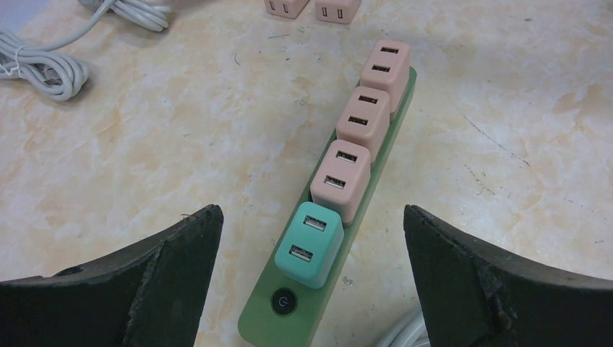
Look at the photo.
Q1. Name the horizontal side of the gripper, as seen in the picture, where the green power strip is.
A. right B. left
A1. B. left

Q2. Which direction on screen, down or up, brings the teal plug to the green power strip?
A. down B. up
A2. A. down

